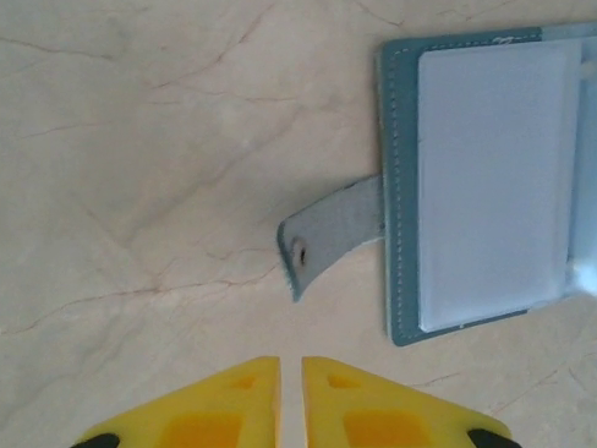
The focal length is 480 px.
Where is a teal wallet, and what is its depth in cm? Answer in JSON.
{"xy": [530, 189], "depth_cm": 16.2}
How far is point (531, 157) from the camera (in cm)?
16.0
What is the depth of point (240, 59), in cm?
13.6
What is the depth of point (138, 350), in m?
0.148
